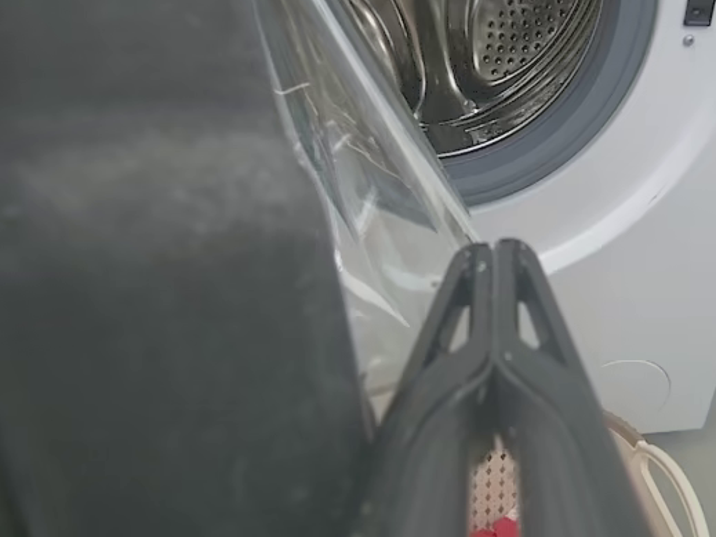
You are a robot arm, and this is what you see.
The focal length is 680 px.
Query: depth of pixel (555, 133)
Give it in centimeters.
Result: around 53.4 centimeters
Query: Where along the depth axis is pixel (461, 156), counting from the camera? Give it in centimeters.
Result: around 56.7 centimeters
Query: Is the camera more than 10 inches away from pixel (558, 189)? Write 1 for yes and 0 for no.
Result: 1
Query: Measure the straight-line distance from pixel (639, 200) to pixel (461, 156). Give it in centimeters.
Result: around 15.9 centimeters
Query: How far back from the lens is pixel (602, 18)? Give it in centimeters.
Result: around 49.0 centimeters
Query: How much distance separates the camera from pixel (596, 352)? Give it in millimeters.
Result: around 643 millimeters
